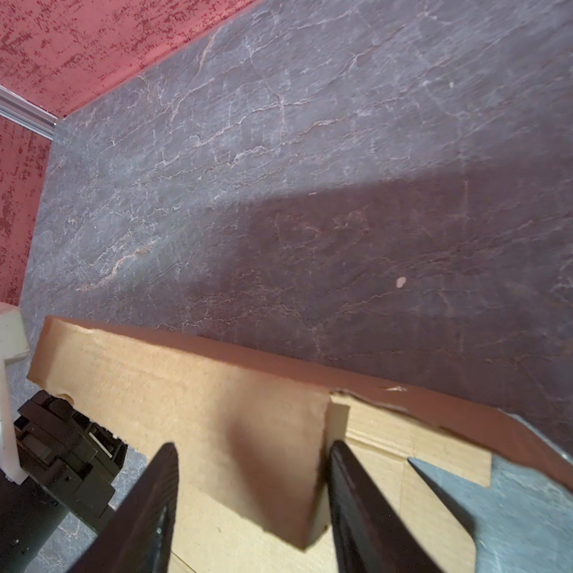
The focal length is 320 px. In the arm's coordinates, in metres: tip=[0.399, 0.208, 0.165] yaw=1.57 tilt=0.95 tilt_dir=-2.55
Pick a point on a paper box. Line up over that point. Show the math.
Paper box: pixel (192, 397)
Spot straight below the gripper: (252, 459)
Error right in the picture: about -0.027 m
Error up in the picture: about 0.015 m
Picture right, in the arm's axes = (cos(yaw), sin(yaw)) = (cos(1.57), sin(1.57)) = (0.001, 1.000)
Picture up, in the arm's axes = (-sin(yaw), cos(yaw)) = (-1.000, 0.001)
Move = error right * picture right + error up * picture up = -0.027 * (0.001, 1.000) + 0.015 * (-1.000, 0.001) = (-0.015, -0.027) m
New position = tip + move = (0.399, 0.208) + (-0.015, -0.027) = (0.384, 0.181) m
Distance to move = sqrt((-0.015)^2 + (-0.027)^2) = 0.031 m
Lined up before moving (within 0.02 m)? 0.031 >= 0.02, so no
